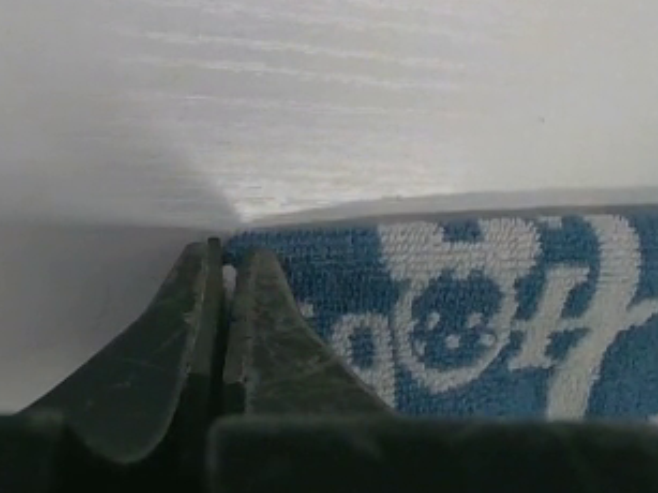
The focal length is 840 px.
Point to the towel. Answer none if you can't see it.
x=607, y=309
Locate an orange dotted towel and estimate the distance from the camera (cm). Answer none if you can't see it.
none
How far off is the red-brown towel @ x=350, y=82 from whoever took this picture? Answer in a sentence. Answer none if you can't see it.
none
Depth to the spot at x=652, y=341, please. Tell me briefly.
19.5 centimetres, roughly.
